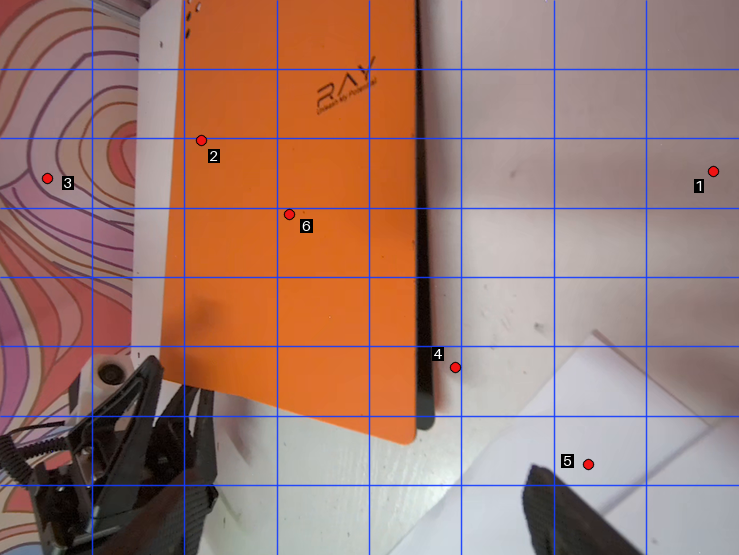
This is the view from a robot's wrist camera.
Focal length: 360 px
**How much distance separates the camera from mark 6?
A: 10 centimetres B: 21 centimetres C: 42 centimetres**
B

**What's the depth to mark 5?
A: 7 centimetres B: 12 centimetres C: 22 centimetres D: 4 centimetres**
B

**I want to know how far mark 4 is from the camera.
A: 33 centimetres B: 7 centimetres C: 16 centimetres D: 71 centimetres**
C

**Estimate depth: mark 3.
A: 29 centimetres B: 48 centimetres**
B

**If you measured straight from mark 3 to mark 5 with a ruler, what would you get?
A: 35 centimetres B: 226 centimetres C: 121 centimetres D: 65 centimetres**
D

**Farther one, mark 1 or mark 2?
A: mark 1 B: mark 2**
B

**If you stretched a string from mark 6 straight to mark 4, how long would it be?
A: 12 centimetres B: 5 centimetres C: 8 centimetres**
A

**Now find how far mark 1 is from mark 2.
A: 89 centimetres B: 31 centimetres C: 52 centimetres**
B

